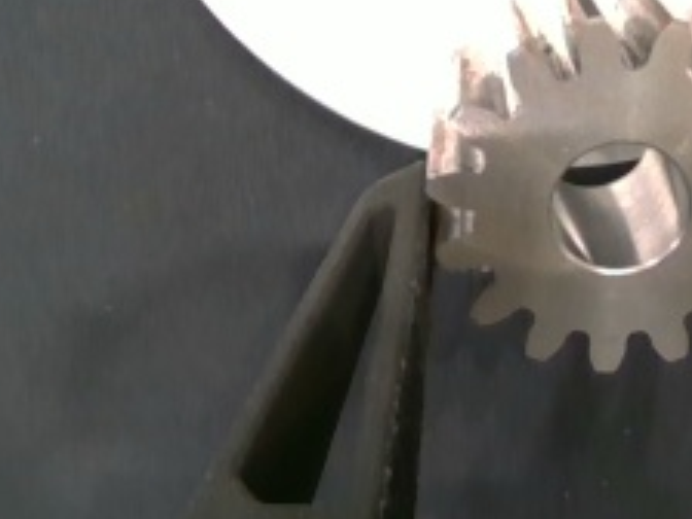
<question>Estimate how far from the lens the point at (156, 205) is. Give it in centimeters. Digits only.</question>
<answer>18.4</answer>
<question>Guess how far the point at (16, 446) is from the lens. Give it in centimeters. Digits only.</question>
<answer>20.6</answer>
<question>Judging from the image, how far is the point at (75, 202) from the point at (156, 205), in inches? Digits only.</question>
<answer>0.6</answer>
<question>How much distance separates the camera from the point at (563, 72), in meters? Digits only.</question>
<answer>0.101</answer>
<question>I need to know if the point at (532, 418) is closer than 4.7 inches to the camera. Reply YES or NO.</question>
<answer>NO.</answer>
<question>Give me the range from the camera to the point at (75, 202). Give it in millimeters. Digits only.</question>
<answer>188</answer>
